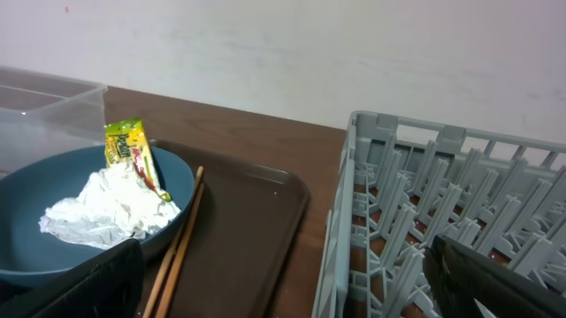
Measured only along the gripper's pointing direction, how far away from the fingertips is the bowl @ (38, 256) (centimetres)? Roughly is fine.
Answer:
That'd be 13 centimetres.
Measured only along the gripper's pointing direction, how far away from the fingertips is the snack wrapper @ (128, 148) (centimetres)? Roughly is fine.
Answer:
That'd be 26 centimetres.
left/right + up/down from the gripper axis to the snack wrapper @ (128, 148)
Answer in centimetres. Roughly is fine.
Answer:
It's 19 centimetres to the left and 7 centimetres down.
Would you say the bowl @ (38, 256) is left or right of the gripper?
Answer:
It's left for the bowl @ (38, 256).
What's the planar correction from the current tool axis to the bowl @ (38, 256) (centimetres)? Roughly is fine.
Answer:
In the tool frame, pointing the fingers straight at the bowl @ (38, 256) calls for a shift of 23 centimetres to the left and 12 centimetres down.
